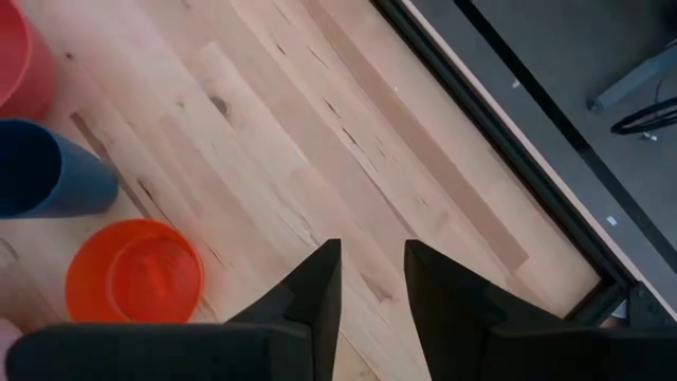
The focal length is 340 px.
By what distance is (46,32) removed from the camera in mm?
382

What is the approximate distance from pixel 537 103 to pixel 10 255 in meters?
1.731

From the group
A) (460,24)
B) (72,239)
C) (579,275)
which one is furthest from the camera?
(460,24)

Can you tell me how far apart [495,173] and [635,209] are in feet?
4.969

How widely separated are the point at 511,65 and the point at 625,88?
1.619 ft

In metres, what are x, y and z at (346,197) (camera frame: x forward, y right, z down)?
(0.383, 0.007, 0.004)

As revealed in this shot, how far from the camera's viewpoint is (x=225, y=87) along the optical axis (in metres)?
0.390

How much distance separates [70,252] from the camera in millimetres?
349

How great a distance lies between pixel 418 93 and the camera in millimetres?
410

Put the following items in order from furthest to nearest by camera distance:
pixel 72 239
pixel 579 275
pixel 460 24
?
pixel 460 24, pixel 579 275, pixel 72 239

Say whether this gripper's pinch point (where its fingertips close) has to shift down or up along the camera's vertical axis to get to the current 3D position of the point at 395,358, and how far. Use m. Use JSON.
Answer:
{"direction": "down", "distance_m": 0.155}

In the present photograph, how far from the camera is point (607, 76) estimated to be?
154.5 cm

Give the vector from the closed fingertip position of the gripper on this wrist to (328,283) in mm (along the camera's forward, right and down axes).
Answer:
(-36, -13, 1)

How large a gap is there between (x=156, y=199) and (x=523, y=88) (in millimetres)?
1590

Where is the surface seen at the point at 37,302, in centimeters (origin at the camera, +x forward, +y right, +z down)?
(33.9, -30.1, 10.8)

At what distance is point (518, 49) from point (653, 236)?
3.238 feet

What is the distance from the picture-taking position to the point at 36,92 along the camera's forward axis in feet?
1.064

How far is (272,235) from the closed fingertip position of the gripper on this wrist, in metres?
0.274

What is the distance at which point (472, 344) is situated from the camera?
6.4 cm

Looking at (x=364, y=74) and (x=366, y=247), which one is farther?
(x=364, y=74)

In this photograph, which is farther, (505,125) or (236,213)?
(505,125)

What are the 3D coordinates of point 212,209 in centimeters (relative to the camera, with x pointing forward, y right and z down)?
(36.8, -13.7, 1.7)

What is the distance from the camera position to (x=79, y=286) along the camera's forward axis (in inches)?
12.25

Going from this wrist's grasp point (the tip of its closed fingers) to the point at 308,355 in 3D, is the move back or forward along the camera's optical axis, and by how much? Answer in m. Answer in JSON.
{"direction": "back", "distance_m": 0.057}

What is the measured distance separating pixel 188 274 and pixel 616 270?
0.466 meters

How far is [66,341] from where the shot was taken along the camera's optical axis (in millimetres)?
34

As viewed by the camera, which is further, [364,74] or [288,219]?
[364,74]
